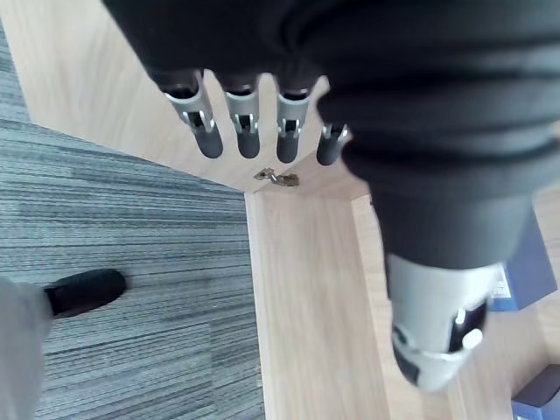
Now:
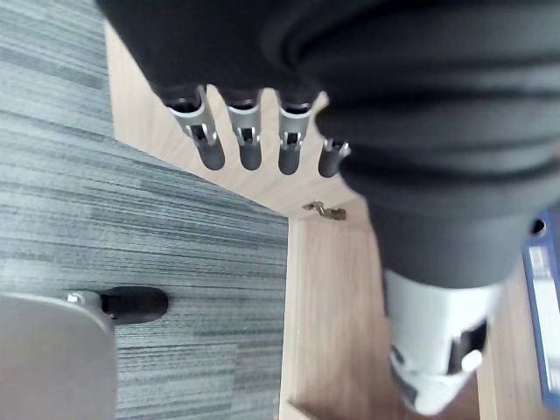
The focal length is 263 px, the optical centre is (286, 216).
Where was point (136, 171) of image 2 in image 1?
[63, 159]
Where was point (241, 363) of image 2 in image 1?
[216, 341]
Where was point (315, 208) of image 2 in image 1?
[267, 177]
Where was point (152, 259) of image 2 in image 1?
[99, 251]
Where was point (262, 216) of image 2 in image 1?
[215, 194]
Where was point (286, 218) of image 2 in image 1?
[241, 193]
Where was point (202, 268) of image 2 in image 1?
[158, 253]
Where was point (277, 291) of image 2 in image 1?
[243, 267]
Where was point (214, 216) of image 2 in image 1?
[163, 199]
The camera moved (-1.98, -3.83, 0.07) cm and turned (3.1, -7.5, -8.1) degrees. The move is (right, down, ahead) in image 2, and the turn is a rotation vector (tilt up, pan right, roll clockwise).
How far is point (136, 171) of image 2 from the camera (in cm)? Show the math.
Match in image 1: (63, 159)
Lens distortion: small
With the camera's turn undone = (63, 159) rotated by (-3.1, 7.5, 8.1) degrees = (127, 153)
Shift in y = 153 - 171 = -18 px
Pixels from centre = 153 - 216 = -63 px
Depth = (focal length * move down - pixels from centre * move ahead) / shift = (263 * (-3.83) - (-63) * 0.07) / (-18) = (-1007.29 - (-4.41)) / (-18) = -1002.88 / (-18) = 55.7 cm
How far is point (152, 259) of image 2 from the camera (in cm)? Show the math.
Match in image 1: (99, 251)
Lens distortion: small
With the camera's turn undone = (99, 251) rotated by (-3.1, 7.5, 8.1) degrees = (142, 240)
Shift in y = 240 - 259 = -19 px
Pixels from centre = 240 - 216 = 24 px
Depth = (focal length * move down - pixels from centre * move ahead) / shift = (263 * (-3.83) - 24 * 0.07) / (-19) = (-1007.29 - 1.68) / (-19) = -1008.97 / (-19) = 53.1 cm
